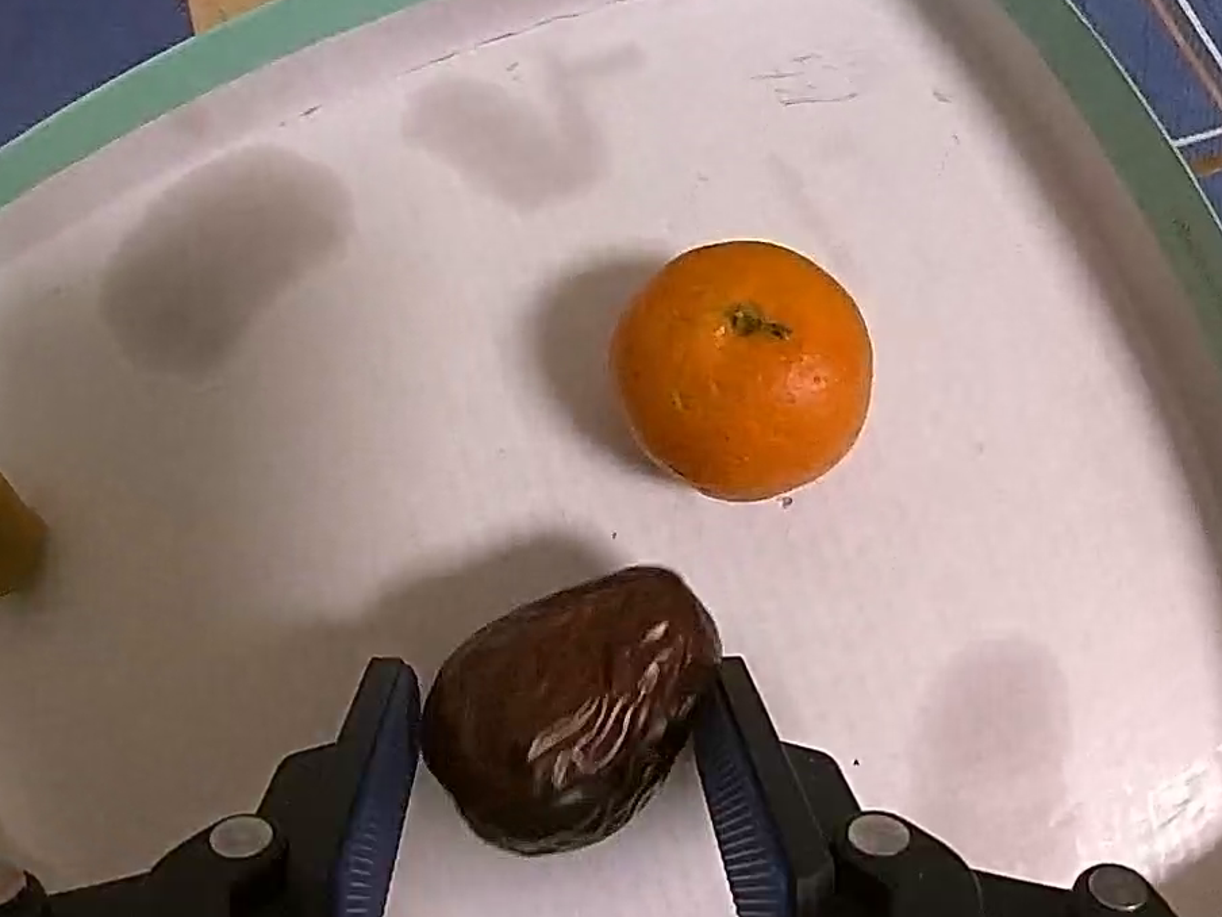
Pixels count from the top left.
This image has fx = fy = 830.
A gripper closing on the orange needs an opening of about 4 cm.
Width-wise, the dark brown wrinkled fruit comes in at 4 cm.
In camera coordinates, the orange has a depth of 11 cm.
The dark brown wrinkled fruit seen at column 569, row 712 and the orange seen at column 741, row 368 are 5 cm apart.
